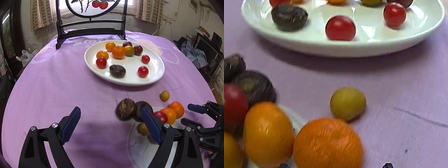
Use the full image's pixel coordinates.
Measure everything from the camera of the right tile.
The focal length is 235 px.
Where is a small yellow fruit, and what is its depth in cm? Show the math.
Location: (346, 103)
Opposite edges: (330, 100), (365, 109)
Apparent size = √((365 - 330)² + (109 - 100)²) = 36 px
Real size ≈ 2.7 cm
Depth = focal length · real size / apparent size = 235 · 2.7 / 36 = 17.6 cm
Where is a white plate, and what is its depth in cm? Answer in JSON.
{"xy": [427, 29], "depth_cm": 21.4}
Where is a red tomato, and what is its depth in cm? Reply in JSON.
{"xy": [226, 107], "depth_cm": 13.9}
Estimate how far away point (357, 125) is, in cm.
18.1
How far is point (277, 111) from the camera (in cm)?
14.4
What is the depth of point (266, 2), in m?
0.296
